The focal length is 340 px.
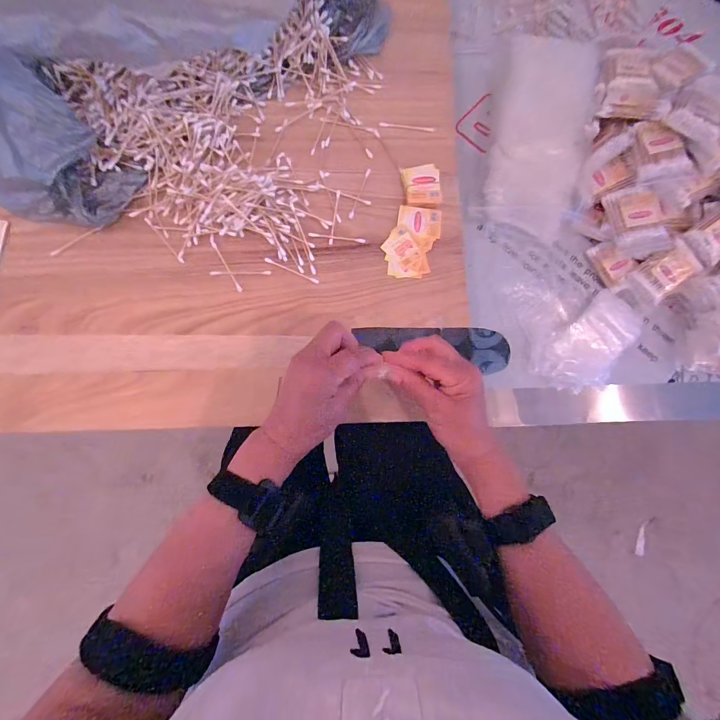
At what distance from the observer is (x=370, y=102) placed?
1.476 ft

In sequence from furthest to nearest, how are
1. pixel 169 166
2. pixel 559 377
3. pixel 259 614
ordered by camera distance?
pixel 559 377 > pixel 169 166 > pixel 259 614

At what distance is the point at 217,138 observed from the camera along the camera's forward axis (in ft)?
1.366

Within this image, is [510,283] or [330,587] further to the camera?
[510,283]

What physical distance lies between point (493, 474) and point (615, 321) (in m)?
0.324

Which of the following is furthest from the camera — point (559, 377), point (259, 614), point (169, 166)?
point (559, 377)

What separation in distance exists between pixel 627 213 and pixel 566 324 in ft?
0.529

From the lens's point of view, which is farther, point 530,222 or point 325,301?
point 530,222

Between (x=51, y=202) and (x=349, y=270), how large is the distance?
34.1 centimetres

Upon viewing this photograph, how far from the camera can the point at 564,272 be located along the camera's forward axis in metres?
0.493

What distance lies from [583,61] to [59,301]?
0.746 meters

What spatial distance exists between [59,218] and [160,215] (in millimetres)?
104

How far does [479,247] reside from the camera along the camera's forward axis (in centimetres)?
48.9

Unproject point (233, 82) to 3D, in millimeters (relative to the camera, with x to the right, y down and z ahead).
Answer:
(-157, -345, 418)

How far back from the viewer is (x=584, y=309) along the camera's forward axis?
0.477 metres

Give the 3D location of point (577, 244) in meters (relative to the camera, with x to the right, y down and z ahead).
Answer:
(0.316, -0.168, 0.489)

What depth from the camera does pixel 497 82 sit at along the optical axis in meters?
0.495

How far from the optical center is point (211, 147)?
415 millimetres

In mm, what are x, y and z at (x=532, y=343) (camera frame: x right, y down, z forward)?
(241, -23, 469)

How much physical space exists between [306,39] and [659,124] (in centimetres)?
45.4

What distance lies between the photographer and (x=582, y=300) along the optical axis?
482 mm

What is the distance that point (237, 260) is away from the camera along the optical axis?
413 mm

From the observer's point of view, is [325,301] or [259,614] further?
[325,301]
